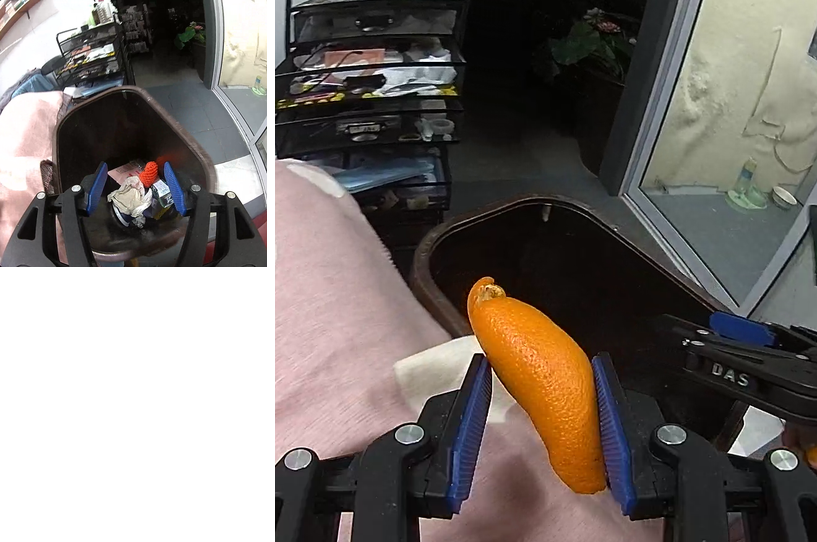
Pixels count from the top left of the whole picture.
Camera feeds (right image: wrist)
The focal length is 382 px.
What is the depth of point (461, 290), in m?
0.39
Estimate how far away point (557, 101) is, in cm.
255.4
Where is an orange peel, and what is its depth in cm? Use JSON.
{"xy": [545, 379], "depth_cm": 10.6}
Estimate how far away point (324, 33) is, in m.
0.52
